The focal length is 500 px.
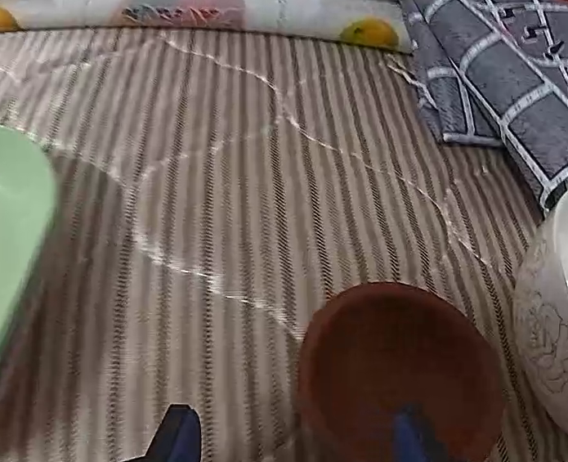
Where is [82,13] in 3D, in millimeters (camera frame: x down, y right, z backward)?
(-138, -124, -275)

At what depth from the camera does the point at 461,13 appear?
0.258 metres

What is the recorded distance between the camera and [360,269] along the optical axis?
20.9 centimetres

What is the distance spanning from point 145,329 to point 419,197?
0.146 metres

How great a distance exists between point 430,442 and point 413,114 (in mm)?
231

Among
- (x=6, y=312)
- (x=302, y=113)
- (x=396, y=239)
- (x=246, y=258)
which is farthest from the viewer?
(x=302, y=113)

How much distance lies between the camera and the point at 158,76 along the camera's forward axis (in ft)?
0.876

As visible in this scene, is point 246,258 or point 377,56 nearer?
point 246,258

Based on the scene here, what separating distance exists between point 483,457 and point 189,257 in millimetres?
132

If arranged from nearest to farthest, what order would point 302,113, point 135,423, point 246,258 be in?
point 135,423 → point 246,258 → point 302,113

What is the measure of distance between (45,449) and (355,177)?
181 millimetres

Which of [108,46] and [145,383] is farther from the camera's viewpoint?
[108,46]

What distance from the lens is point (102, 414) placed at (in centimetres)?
15.3

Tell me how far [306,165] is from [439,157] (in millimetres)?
79

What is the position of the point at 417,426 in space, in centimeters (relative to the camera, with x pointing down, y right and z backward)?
(4.2, 2.9, -9.9)

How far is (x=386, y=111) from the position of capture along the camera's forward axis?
284mm

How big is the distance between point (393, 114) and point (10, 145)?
0.204 m

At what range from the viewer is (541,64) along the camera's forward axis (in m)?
0.281

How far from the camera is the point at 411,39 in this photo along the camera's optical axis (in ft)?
0.975

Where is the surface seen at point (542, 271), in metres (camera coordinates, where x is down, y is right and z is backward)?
(0.012, 0.091, -0.160)

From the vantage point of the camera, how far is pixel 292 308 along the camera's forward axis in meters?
0.192

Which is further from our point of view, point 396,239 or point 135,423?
point 396,239

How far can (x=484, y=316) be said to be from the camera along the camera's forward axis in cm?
20.6
